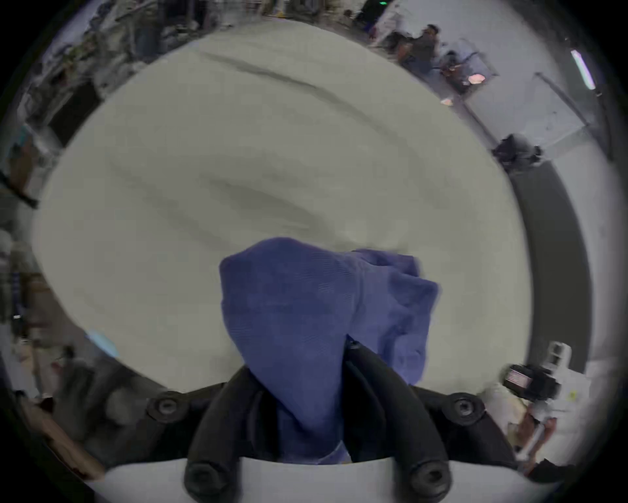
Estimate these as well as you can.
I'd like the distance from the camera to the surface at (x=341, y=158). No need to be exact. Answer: 0.26 metres
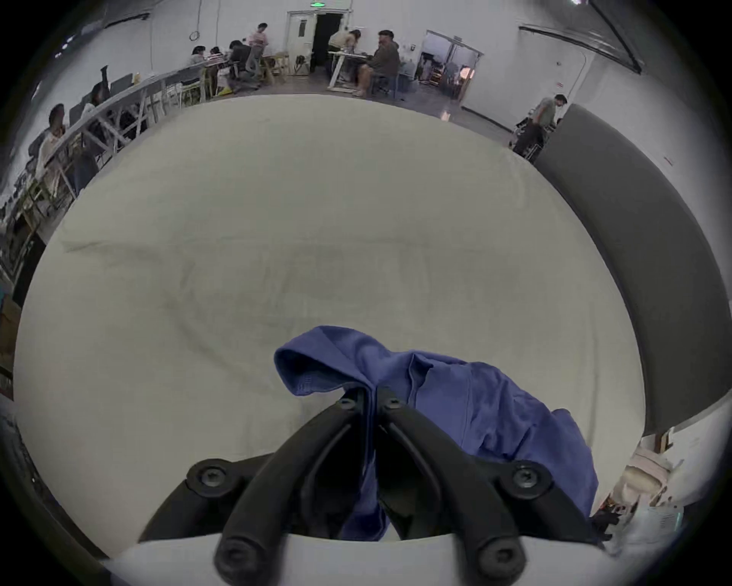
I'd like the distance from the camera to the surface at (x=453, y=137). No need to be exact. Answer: 0.62 metres
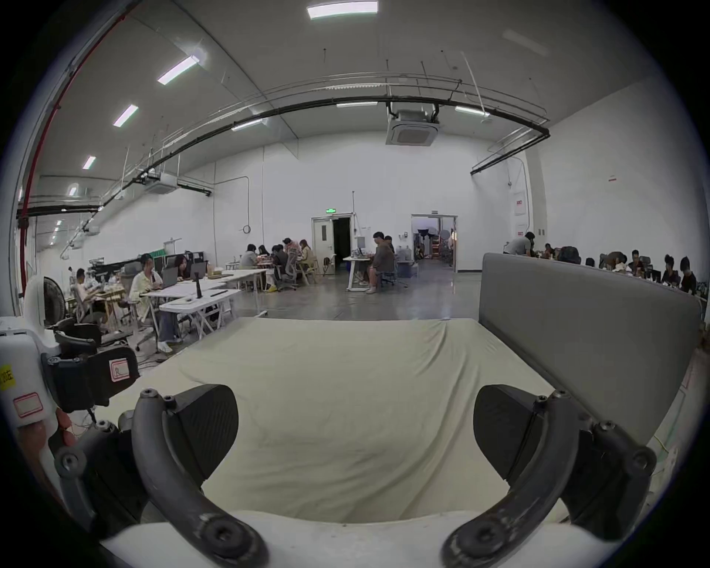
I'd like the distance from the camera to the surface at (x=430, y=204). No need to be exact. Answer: 6.58 metres
